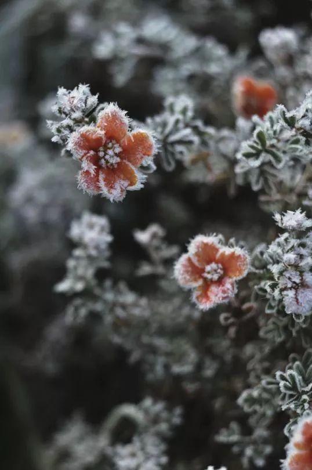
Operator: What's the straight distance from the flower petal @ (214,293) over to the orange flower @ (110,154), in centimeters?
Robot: 5.0 centimeters.
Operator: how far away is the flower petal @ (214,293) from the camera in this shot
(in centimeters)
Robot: 25.0 centimeters.
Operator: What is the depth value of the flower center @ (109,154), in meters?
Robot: 0.241 meters.
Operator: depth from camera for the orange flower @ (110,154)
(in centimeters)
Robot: 24.1 centimeters.
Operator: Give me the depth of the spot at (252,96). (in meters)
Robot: 0.330 meters.
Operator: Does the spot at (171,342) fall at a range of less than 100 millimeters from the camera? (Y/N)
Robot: N.
